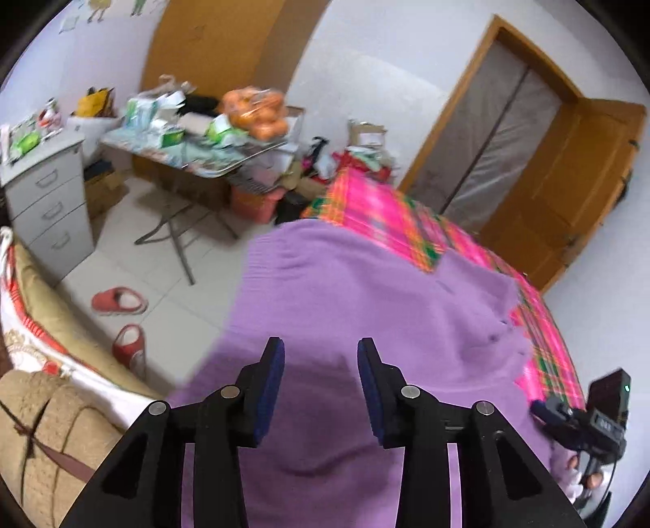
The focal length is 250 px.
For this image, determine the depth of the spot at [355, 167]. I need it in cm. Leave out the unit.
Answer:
129.1
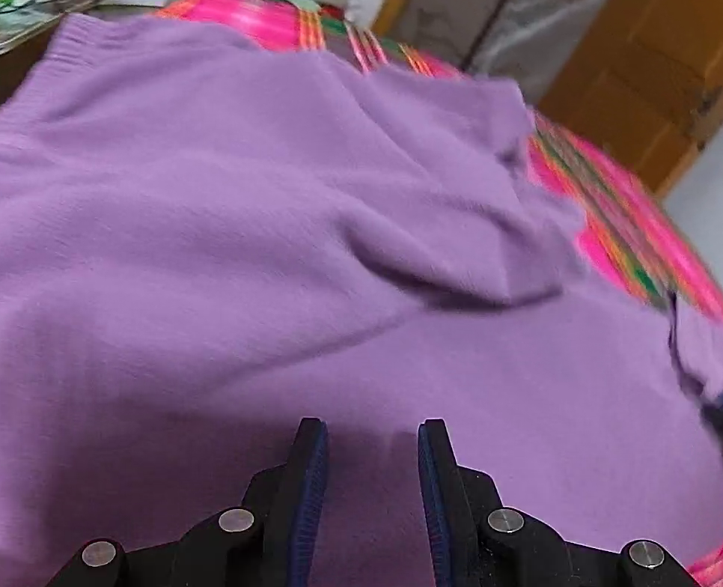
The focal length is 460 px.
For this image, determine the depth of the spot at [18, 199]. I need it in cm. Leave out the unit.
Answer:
11.5
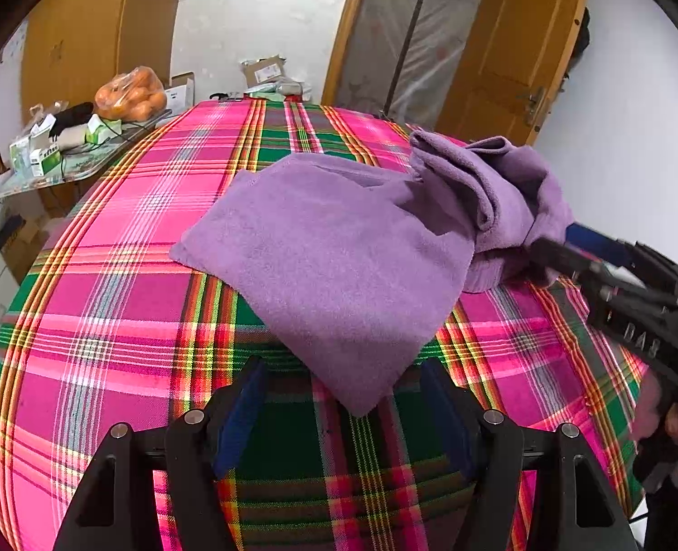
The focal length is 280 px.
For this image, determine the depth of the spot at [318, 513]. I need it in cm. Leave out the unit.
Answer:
8.1
